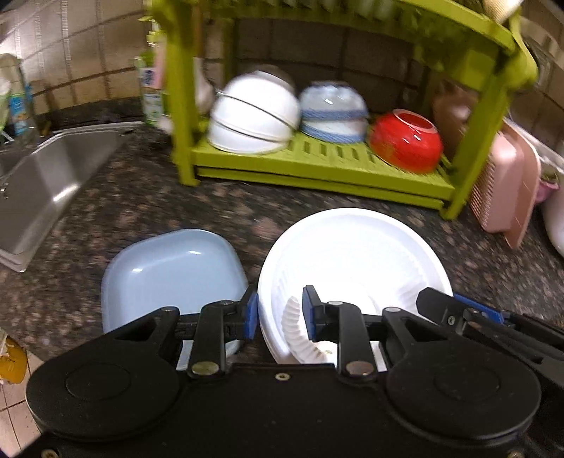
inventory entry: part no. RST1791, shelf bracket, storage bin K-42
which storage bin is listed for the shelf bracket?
bin K-42
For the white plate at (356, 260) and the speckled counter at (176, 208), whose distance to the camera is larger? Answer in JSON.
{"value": "speckled counter"}
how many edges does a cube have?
12 edges
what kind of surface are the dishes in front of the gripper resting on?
they're on a dark, speckled stone-look countertop.
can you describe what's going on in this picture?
a black gripper reaches over a kitchen counter toward a round white dish, with a rounded square dish beside it. behind them a rack holds several bowls, and there's a metal sink off to the left.
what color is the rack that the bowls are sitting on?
the rack is a bright lime green.
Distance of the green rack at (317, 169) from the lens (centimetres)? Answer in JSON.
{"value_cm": 34.5}
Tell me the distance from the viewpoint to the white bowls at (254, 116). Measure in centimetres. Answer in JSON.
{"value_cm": 31.3}
